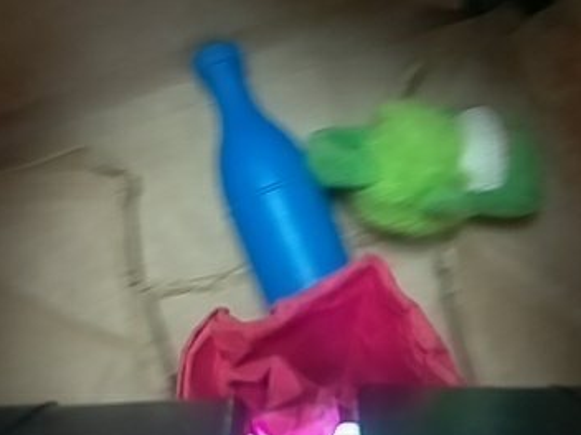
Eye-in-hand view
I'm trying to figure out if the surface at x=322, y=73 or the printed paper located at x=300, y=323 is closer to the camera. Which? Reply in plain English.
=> I can't find the printed paper in this picture.
